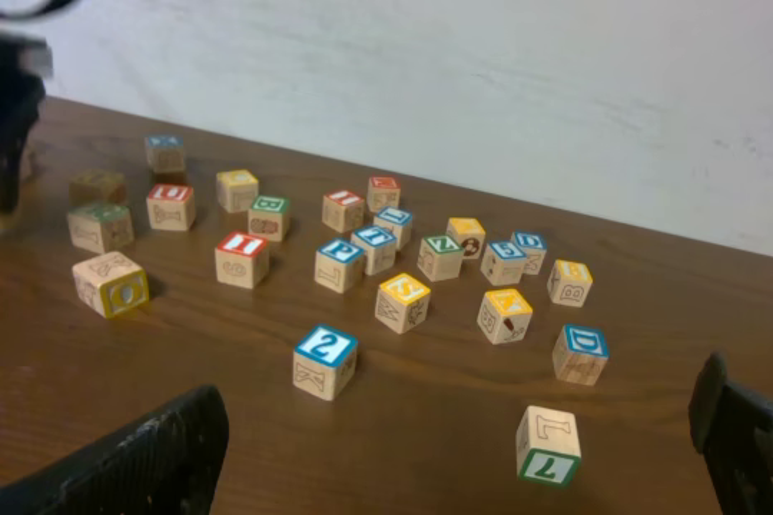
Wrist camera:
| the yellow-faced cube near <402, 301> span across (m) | 0.04 |
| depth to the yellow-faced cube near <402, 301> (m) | 0.34 |
